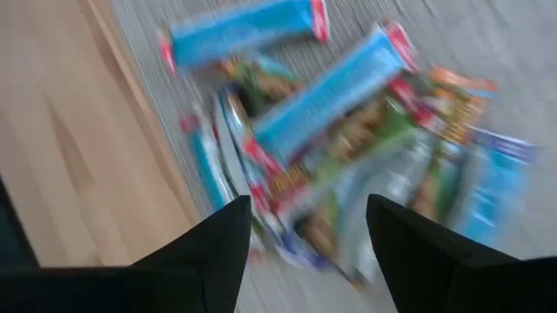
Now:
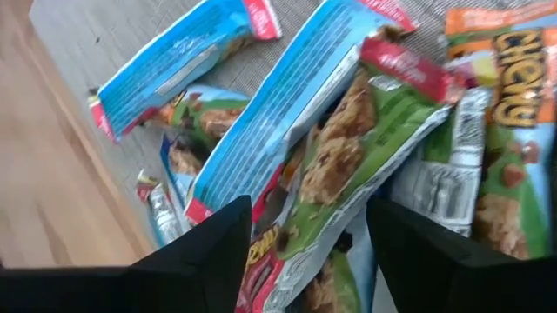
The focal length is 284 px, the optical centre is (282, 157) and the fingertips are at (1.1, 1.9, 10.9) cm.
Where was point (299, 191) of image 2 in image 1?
[328, 151]
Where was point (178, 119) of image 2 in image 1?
[240, 76]
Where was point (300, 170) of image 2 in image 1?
[332, 139]
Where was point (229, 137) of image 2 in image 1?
[292, 104]
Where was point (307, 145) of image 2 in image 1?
[338, 125]
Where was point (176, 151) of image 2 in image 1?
[232, 98]
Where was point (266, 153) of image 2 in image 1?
[313, 122]
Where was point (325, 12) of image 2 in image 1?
[369, 44]
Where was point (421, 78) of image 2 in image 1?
[414, 109]
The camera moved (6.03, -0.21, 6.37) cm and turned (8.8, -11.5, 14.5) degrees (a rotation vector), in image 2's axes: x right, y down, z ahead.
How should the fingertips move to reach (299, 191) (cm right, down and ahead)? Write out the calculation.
Same point in image 1: (328, 151)
Lens distortion: small
Corrected for the turn = (328, 151) rotated by (-8.8, 11.5, -14.5) degrees = (392, 176)
Shift in x = 392 - 299 = 93 px
Pixels from centre = 392 - 282 = 110 px
Depth = (focal length × move right - pixels from centre × move ahead) / shift = (284 × 6.03 - 110 × 6.37) / 93 = (1712.52 - 700.7) / 93 = 1011.82 / 93 = 10.9 cm
Right of the camera = (x - centre x) × depth / focal length = (299 - 282) × 10.9 / 284 = 0.7 cm
Down from the camera = (y - centre y) × depth / focal length = (191 - 157) × 10.9 / 284 = 1.3 cm
Offset = (right, down, depth) - fingertips = (0.7, 1.3, 10.9) - (1.1, 1.9, 10.9) = (-0.4, -0.6, 0.0) cm
Would closing now pinch that exact spot? yes
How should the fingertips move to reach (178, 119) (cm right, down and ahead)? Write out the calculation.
Same point in image 1: (240, 76)
Lens distortion: small
Corrected for the turn = (240, 76) rotated by (-8.8, 11.5, -14.5) degrees = (284, 127)
Shift in x = 284 - 178 = 106 px
Pixels from centre = 284 - 282 = 2 px
Depth = (focal length × move right - pixels from centre × move ahead) / shift = (284 × 6.03 - 2 × 6.37) / 106 = (1712.52 - 12.74) / 106 = 1699.78 / 106 = 16.0 cm
Right of the camera = (x - centre x) × depth / focal length = (178 - 282) × 16.0 / 284 = -5.9 cm
Down from the camera = (y - centre y) × depth / focal length = (119 - 157) × 16.0 / 284 = -2.1 cm
Offset = (right, down, depth) - fingertips = (-5.9, -2.1, 16.0) - (1.1, 1.9, 10.9) = (-7.0, -4.0, 5.1) cm
Would closing now pinch that exact spot? no
